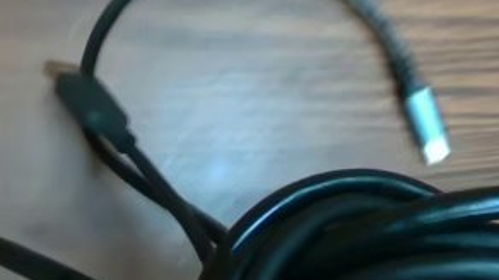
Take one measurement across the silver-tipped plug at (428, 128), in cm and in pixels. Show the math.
Real size ≈ 3.0 cm
Edge pixels: (415, 92), (440, 161)
Size in the image = √((440 - 415)² + (161 - 92)²) = 73 px
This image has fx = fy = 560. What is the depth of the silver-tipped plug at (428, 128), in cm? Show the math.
Distance = focal length · real size / size in the image = 560 · 3.0 / 73 = 23.0 cm
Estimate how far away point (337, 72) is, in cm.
22.1
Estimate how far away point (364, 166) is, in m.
0.217
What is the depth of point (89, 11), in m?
0.207
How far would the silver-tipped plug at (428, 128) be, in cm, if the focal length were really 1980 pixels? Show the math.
Distance = focal length · real size / size in the image = 1980 · 3.0 / 73 = 81.4 cm
